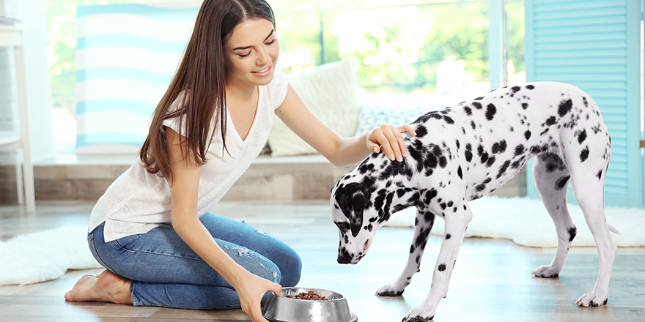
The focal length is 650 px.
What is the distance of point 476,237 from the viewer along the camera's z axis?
128 inches

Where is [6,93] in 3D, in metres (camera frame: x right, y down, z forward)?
(-2.38, -0.51, 4.86)

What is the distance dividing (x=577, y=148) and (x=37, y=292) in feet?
6.77

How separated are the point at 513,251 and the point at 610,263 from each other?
0.84m

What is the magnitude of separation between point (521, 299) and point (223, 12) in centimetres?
137

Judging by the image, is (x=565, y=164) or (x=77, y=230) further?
(x=77, y=230)

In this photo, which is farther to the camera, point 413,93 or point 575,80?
point 413,93

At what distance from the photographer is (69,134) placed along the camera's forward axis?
5699mm

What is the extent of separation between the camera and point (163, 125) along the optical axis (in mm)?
1951

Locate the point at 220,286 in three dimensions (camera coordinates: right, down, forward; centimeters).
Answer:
(-35, 42, 218)

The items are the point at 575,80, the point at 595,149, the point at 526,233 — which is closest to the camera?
the point at 595,149

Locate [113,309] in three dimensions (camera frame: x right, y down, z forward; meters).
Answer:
(-0.73, 0.52, 2.27)

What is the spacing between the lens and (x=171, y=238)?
222 centimetres

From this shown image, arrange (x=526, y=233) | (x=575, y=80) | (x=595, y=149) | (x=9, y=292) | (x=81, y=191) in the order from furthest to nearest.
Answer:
1. (x=81, y=191)
2. (x=575, y=80)
3. (x=526, y=233)
4. (x=9, y=292)
5. (x=595, y=149)

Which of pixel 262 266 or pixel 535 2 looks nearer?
pixel 262 266

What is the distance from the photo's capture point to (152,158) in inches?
80.4

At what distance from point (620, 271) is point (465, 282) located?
625mm

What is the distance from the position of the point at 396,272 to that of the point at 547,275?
22.9 inches

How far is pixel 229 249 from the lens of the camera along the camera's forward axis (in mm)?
2174

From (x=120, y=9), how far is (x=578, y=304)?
451 centimetres

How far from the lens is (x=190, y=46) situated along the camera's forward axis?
6.23ft

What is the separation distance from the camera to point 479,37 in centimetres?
620

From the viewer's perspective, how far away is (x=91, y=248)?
2252 millimetres
